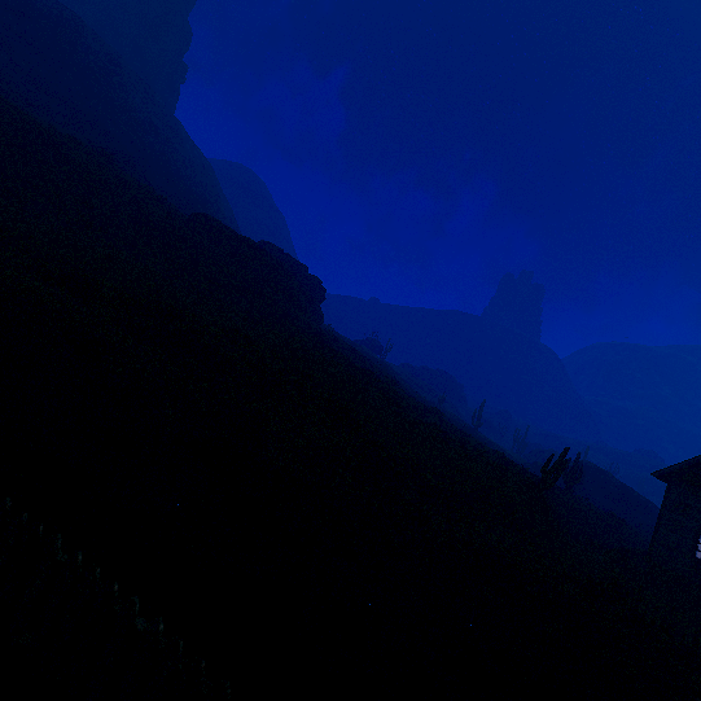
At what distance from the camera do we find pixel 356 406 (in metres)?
20.6

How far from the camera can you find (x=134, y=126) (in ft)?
149

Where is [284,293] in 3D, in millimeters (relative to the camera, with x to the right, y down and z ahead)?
(-6129, -5249, 37344)

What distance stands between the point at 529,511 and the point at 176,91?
71202 mm

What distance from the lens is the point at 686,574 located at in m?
20.3

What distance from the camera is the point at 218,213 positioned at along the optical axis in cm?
5658

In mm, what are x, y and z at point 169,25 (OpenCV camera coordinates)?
(-26416, -47203, 57107)

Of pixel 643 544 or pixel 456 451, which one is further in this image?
pixel 643 544

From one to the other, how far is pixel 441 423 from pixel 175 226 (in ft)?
86.3

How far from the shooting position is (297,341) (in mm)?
26149

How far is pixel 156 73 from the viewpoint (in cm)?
5730

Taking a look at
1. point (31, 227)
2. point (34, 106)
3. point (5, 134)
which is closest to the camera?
point (31, 227)

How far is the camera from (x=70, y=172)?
79.0 ft

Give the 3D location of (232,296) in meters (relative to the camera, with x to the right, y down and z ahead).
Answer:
(-7.97, -3.68, 27.27)

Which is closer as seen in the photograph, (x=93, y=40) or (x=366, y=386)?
(x=366, y=386)

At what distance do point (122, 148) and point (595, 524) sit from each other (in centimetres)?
5318

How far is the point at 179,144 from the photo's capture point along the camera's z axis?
54317mm

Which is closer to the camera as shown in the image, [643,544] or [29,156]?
[29,156]

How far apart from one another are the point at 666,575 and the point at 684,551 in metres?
1.47

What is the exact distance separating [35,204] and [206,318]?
35.3 feet

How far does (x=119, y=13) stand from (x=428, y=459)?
71.2 m

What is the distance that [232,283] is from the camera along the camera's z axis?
28.0m

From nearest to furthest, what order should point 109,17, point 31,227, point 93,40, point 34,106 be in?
point 31,227
point 34,106
point 93,40
point 109,17
